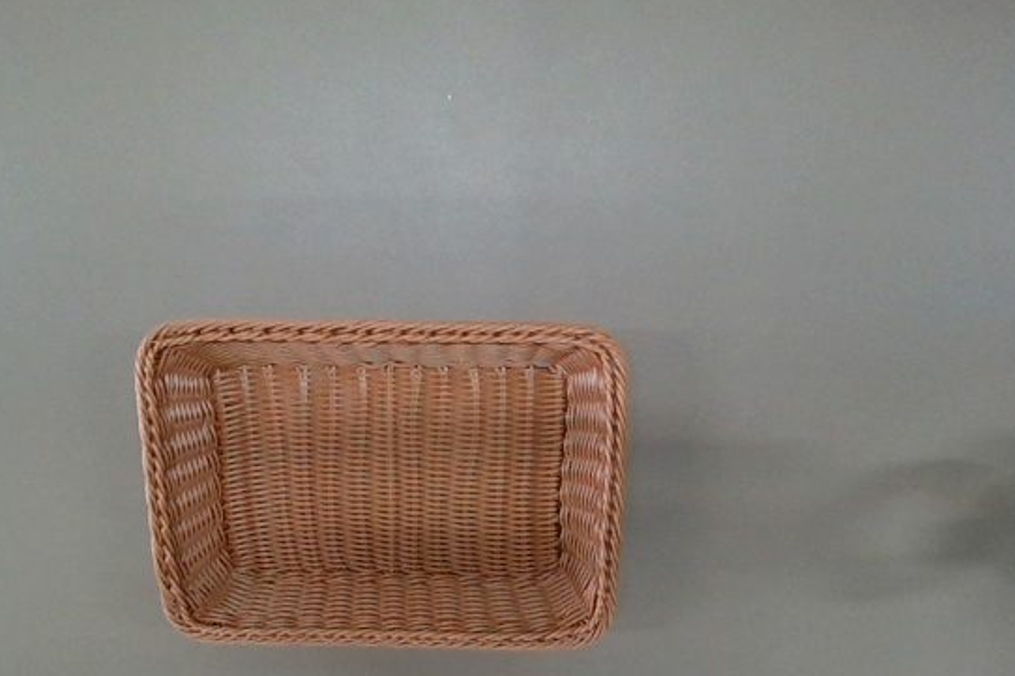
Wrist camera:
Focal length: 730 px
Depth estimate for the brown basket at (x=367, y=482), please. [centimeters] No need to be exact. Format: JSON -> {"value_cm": 58}
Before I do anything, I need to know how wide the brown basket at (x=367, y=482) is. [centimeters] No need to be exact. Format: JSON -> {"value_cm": 24}
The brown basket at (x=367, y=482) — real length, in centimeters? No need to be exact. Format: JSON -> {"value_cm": 34}
